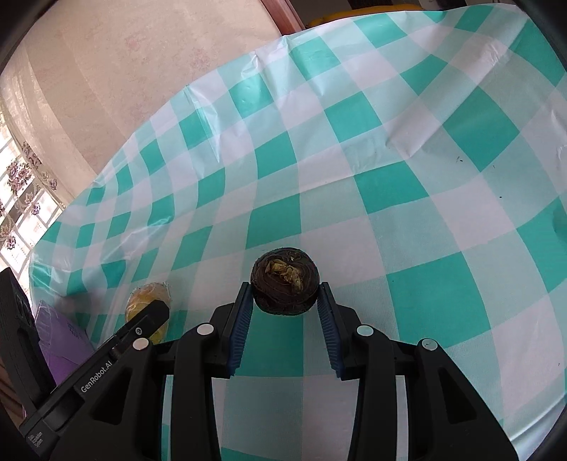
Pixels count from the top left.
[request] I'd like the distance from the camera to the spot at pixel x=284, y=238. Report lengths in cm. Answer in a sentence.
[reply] Relative to the camera, the spot at pixel x=284, y=238 sits at a depth of 19.2 cm.
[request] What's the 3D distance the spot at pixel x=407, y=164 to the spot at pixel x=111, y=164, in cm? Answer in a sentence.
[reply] The distance of the spot at pixel x=407, y=164 from the spot at pixel x=111, y=164 is about 57.6 cm.
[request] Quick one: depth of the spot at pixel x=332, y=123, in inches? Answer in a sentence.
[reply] The estimated depth of the spot at pixel x=332, y=123 from the camera is 9.4 in.
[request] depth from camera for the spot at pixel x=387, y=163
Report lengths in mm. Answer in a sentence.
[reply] The range from the camera to the spot at pixel x=387, y=163 is 194 mm.
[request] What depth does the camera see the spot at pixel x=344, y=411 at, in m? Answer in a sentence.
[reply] The spot at pixel x=344, y=411 lies at roughly 0.086 m from the camera.
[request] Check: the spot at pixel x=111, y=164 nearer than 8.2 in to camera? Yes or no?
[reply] no
